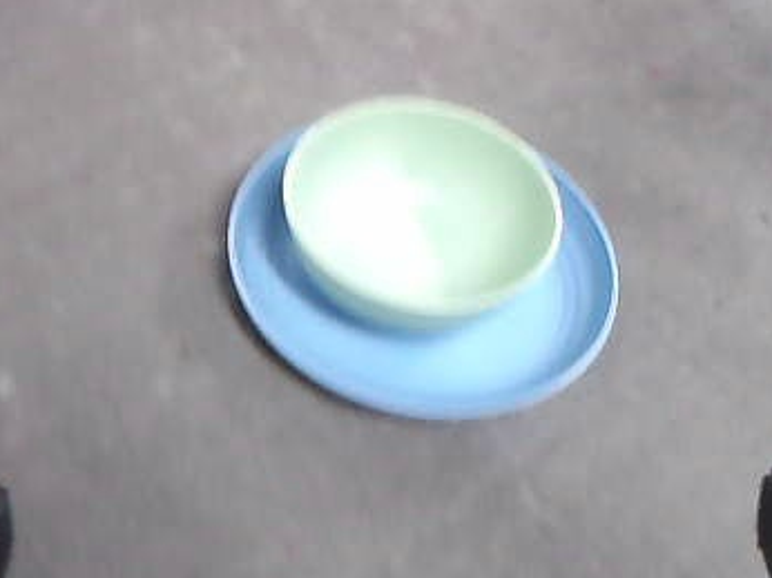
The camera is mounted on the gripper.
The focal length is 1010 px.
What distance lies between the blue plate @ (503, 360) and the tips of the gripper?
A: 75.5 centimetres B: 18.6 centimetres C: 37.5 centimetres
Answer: C
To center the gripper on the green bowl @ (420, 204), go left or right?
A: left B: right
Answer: B
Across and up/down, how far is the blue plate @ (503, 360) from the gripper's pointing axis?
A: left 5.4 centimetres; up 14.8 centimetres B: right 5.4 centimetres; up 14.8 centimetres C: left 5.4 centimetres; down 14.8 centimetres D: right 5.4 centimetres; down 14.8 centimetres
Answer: D
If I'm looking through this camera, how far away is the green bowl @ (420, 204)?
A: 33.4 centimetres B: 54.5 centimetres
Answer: B
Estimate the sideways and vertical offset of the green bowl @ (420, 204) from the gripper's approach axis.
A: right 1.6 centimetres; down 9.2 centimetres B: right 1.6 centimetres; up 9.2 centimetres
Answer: A
